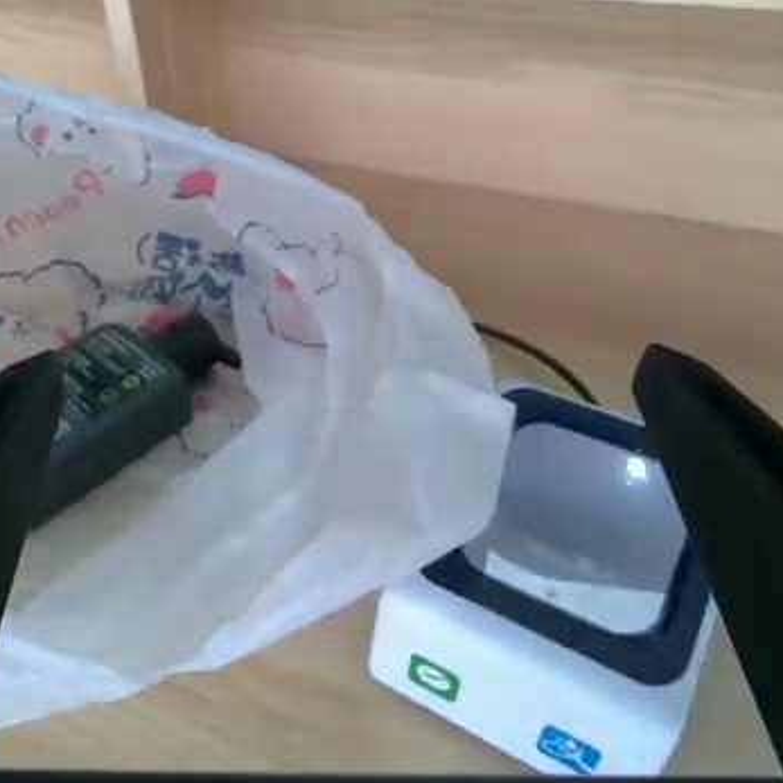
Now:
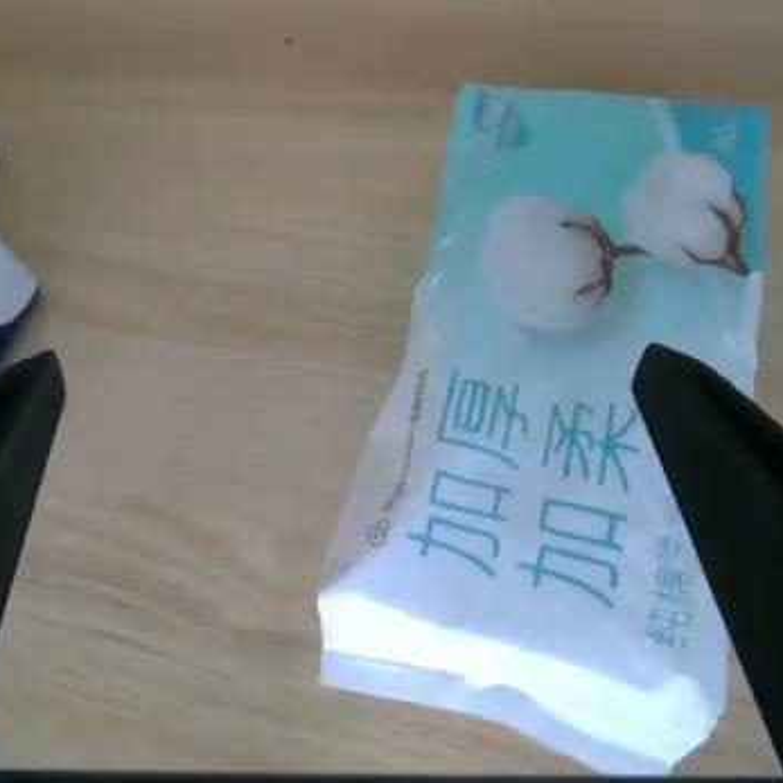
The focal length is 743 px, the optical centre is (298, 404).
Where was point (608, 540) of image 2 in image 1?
out of view
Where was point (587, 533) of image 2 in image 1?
out of view
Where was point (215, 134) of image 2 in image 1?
out of view
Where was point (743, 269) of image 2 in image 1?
out of view
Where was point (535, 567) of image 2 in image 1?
out of view
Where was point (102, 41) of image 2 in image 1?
[639, 324]
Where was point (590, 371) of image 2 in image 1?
out of view
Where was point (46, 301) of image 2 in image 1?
hidden
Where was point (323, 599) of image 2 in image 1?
out of view
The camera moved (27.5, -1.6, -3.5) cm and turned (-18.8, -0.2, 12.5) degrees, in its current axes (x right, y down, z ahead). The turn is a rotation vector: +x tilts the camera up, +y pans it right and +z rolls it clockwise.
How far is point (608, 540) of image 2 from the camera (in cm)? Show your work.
Match in image 1: out of view, so can't triangulate
Depth by eye: about 19.3 cm
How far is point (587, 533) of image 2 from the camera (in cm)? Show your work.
Match in image 1: out of view, so can't triangulate
Depth by eye: about 19.5 cm
